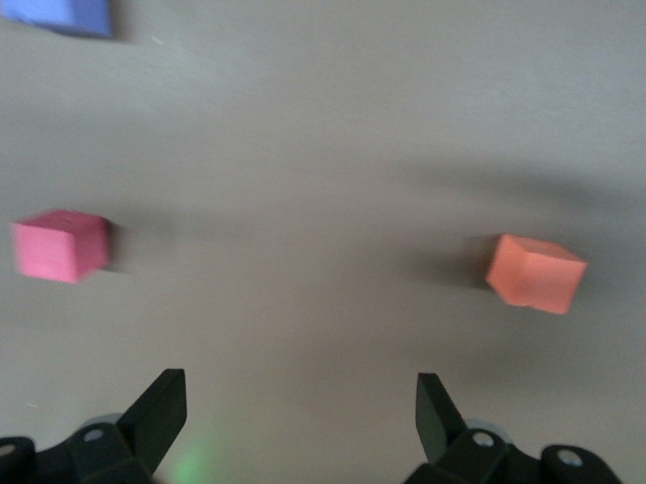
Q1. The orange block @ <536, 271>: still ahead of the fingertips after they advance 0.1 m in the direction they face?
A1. yep

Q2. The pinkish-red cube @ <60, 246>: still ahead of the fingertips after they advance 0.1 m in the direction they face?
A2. yep

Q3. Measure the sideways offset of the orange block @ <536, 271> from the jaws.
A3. right by 8.7 in

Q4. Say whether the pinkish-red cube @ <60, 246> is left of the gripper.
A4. yep

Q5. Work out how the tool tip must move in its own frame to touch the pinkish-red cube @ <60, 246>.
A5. left by 10.6 in; up by 1.6 in; forward by 9.7 in

